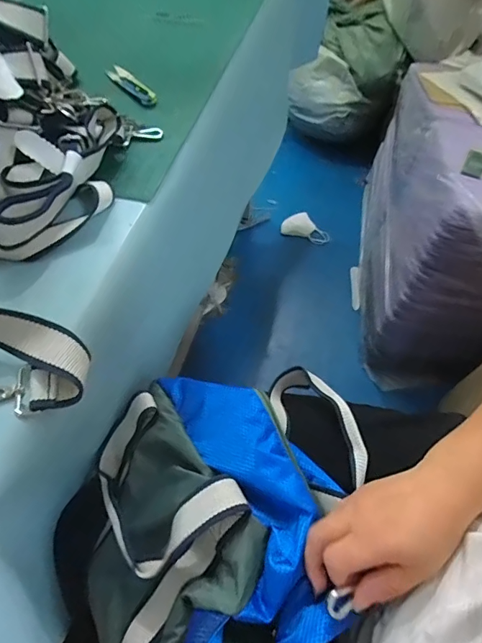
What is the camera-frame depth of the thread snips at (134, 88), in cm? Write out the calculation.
Edge pixels: (110, 69), (155, 105)
Actual size parallel to the image plane ~ 8.0 cm
Size in the image = sqrt((155 - 110)**2 + (105 - 69)**2) = 58 px
Focal length ~ 420 px
Depth = focal length * actual size / size in the image = 420 * 8.0 / 58 = 57.9 cm
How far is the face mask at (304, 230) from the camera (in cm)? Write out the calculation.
Edge pixels: (280, 225), (329, 238)
Actual size parallel to the image plane ~ 17.8 cm
Size in the image = sqrt((329 - 280)**2 + (238 - 225)**2) = 51 px
Depth = focal length * actual size / size in the image = 420 * 17.8 / 51 = 146.6 cm
